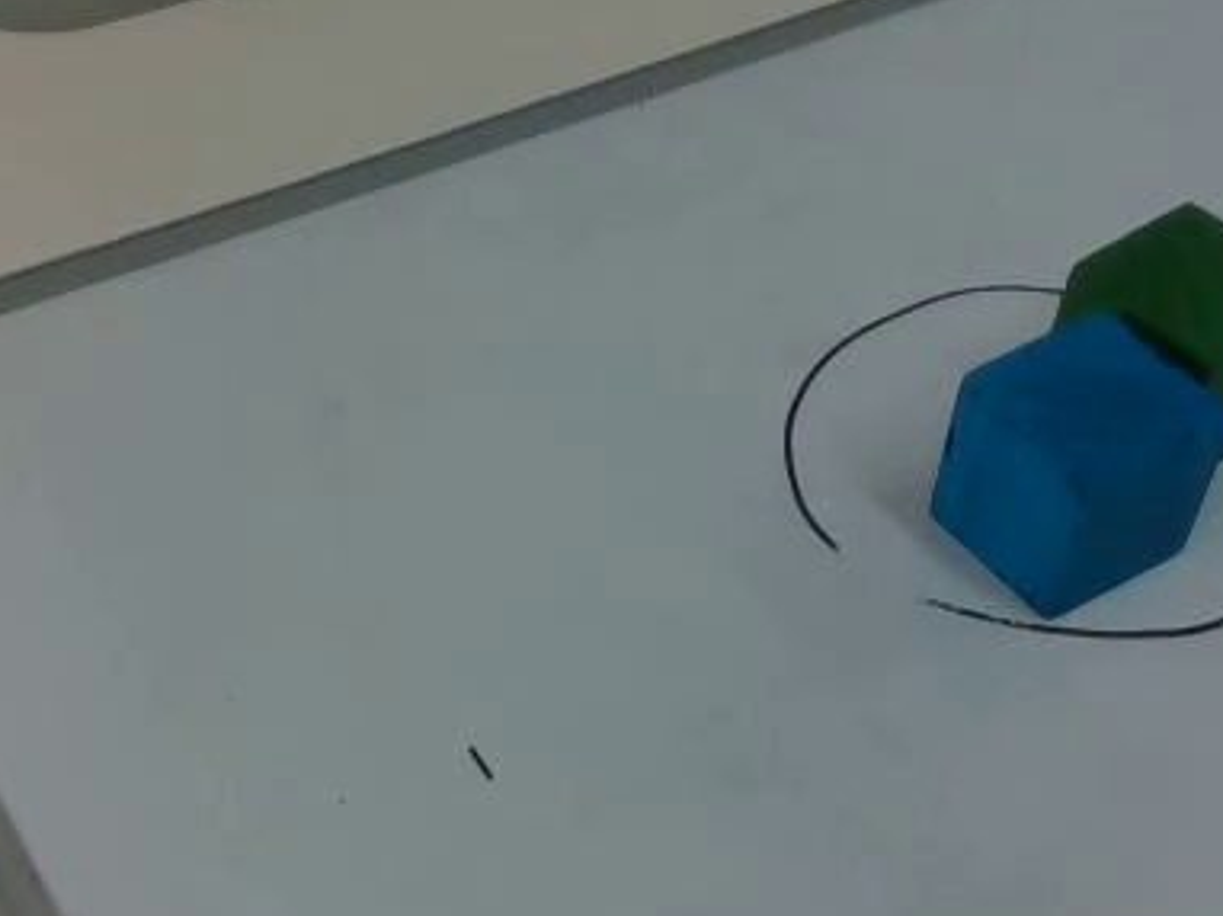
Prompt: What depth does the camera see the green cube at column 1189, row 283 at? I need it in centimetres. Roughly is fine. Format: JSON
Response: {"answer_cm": 52}

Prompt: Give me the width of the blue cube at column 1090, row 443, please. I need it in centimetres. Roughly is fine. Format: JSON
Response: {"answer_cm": 7}

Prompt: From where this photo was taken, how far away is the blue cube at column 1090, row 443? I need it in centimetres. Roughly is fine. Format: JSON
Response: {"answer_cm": 48}

